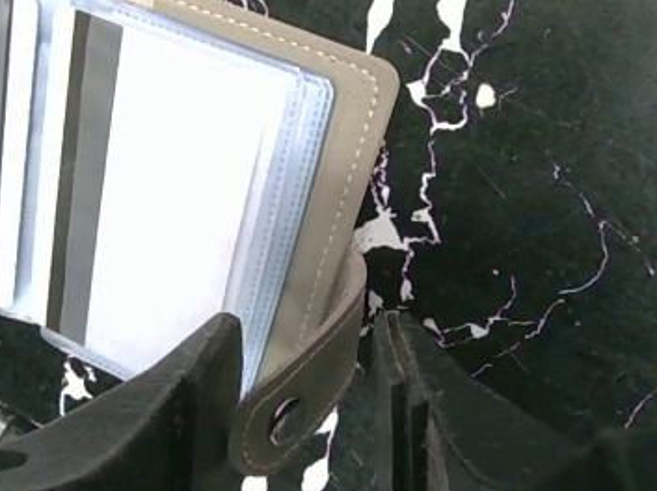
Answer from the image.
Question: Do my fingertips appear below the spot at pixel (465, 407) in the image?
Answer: no

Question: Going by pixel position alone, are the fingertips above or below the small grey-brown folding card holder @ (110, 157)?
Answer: below

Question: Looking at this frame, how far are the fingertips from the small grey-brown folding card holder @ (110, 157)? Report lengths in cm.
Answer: 6.1 centimetres

